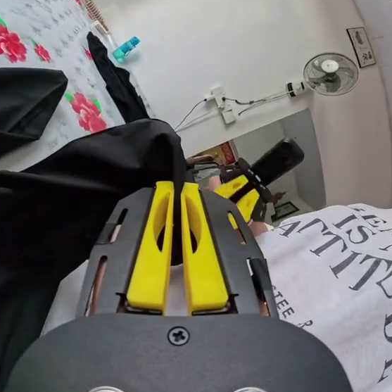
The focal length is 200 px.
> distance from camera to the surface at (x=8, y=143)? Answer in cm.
Around 24.2 cm.
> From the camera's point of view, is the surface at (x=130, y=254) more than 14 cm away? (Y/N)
N.
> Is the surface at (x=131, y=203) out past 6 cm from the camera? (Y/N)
Y.
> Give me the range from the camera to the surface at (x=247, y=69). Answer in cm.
Around 160.8 cm.
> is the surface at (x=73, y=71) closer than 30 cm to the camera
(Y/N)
N.
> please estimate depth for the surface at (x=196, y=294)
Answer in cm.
Around 6.7 cm.
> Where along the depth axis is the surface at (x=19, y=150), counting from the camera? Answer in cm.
Around 30.2 cm.
